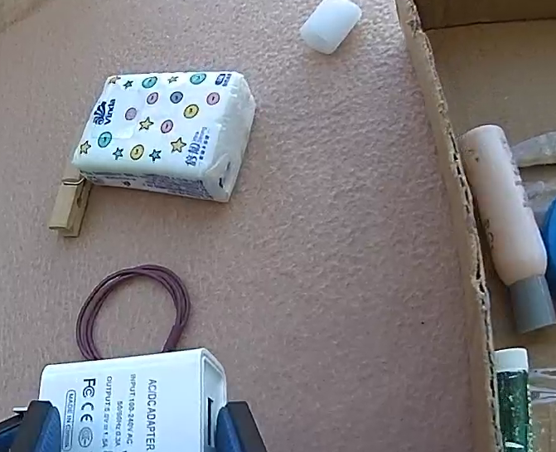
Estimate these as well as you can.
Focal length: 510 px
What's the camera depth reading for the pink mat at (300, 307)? From the viewpoint of this photo, the pink mat at (300, 307) is 19.2 centimeters away.
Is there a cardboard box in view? Yes, along the right side.
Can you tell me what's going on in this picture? A gripper is at a white AC/DC adapter on a pinkish-tan surface, with a dark cord loop, a clothespin, a pack of Vinda tissues and a small white cylinder nearby, and a cardboard box holding bottles on the right.
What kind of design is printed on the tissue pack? Colourful stars and round button-like circles
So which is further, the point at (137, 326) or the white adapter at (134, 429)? Comparing the white adapter at (134, 429) and the point at (137, 326), the more distant object is the point at (137, 326).
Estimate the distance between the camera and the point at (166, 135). The point at (166, 135) sits 20.6 centimeters from the camera.
